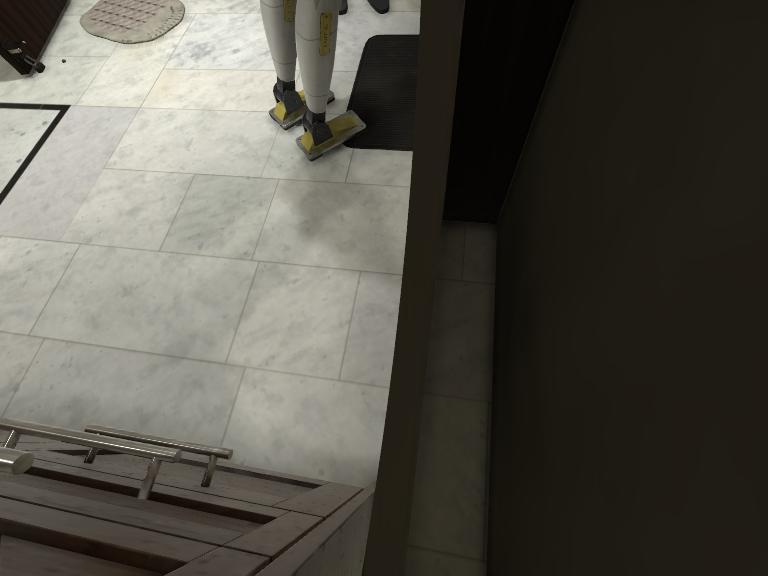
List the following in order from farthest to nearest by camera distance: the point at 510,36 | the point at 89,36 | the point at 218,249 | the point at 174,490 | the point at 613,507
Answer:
the point at 89,36
the point at 218,249
the point at 510,36
the point at 174,490
the point at 613,507

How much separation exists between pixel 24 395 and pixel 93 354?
0.613 ft

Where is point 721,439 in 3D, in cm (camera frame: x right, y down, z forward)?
(17.4, 7.8, 18.1)

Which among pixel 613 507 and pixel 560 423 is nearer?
pixel 613 507

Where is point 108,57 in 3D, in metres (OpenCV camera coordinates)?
(-1.180, -0.987, 1.507)

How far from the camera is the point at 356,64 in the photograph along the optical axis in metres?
1.34

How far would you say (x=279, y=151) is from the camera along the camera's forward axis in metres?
1.19

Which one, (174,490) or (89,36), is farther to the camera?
(89,36)

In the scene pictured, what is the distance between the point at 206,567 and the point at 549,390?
0.39m

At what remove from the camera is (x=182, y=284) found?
3.308ft

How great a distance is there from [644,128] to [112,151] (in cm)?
157.9

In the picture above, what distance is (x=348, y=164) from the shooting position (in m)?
1.14

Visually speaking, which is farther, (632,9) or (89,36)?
(89,36)

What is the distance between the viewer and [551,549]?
0.38 meters

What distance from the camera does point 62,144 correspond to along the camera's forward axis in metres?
1.30

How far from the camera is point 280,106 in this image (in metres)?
1.21

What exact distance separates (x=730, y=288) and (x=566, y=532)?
0.29 m

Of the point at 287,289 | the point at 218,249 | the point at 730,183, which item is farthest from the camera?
the point at 218,249

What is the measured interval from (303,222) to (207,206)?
0.33 meters

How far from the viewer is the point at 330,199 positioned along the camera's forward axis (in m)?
1.08

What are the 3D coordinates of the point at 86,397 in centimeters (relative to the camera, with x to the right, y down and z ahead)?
(-75.8, 27.9, 89.6)

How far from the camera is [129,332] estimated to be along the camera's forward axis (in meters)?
0.96

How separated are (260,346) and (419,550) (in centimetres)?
57.8
